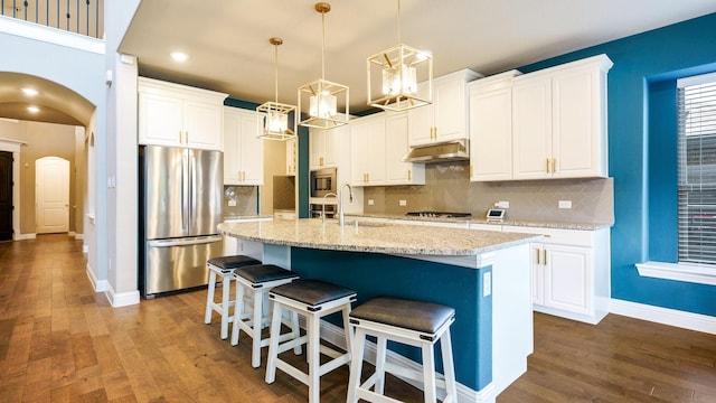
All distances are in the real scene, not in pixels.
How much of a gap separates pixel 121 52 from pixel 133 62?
0.15m

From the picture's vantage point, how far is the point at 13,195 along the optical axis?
8.90 meters

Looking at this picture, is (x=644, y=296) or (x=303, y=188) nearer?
(x=644, y=296)

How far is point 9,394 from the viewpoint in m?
2.03

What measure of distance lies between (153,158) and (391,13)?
297cm

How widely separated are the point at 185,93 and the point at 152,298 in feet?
7.96

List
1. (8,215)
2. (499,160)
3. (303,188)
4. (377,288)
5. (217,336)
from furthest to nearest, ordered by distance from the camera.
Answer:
(8,215) → (303,188) → (499,160) → (217,336) → (377,288)

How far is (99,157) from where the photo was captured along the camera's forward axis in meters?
4.36

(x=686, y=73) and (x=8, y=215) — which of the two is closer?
(x=686, y=73)

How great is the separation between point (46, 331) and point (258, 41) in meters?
3.17

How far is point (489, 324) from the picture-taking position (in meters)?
1.84

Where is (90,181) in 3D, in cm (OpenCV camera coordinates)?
(-430, -31, 561)

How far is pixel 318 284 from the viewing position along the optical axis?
2.12m

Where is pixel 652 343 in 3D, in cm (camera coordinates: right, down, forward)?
(228, 110, 271)

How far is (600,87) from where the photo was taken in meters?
3.21

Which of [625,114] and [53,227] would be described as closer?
[625,114]

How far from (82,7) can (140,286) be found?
565cm

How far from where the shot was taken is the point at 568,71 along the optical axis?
10.9 feet

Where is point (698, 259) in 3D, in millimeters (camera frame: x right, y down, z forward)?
(3093, 523, 3176)

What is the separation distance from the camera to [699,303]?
298 centimetres

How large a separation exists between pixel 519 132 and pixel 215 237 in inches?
148

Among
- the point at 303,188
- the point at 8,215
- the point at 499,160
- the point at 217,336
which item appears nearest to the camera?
the point at 217,336

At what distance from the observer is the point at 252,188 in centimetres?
552
